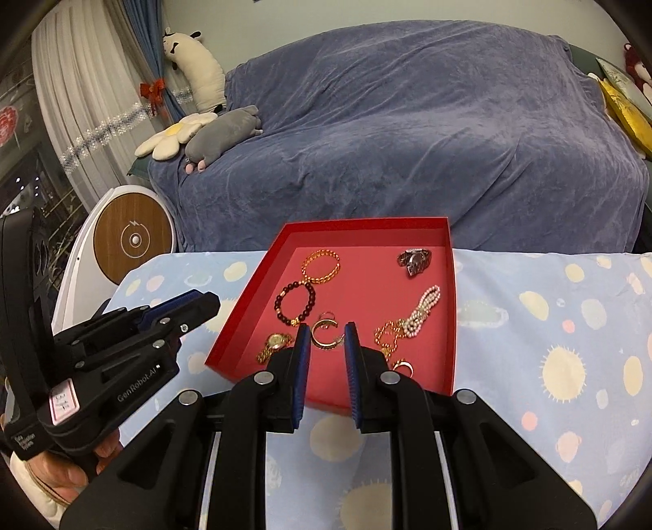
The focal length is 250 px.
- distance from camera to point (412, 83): 79.5 centimetres
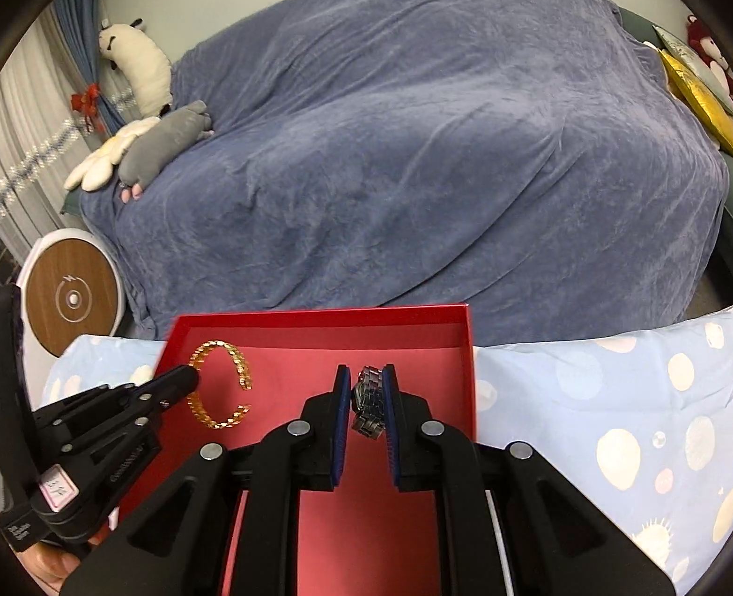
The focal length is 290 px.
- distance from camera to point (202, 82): 86.2 centimetres
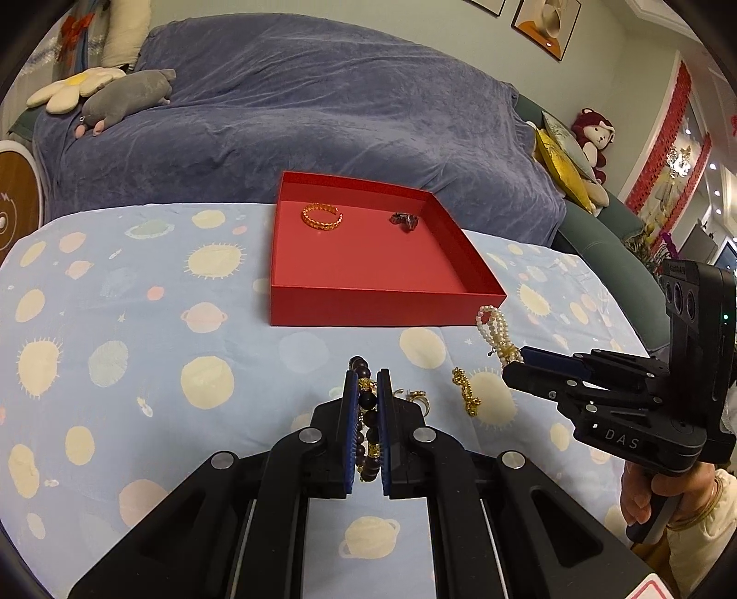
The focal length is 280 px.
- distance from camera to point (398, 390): 23.4 centimetres
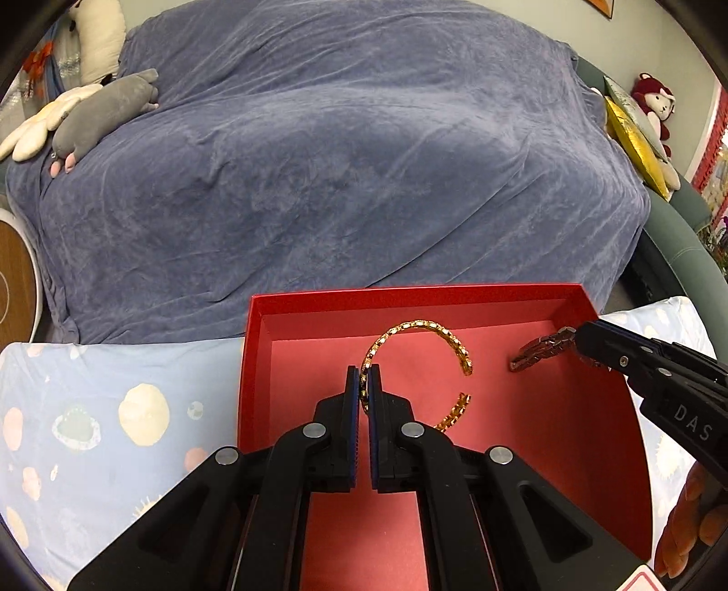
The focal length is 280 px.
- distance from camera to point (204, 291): 64.9 centimetres
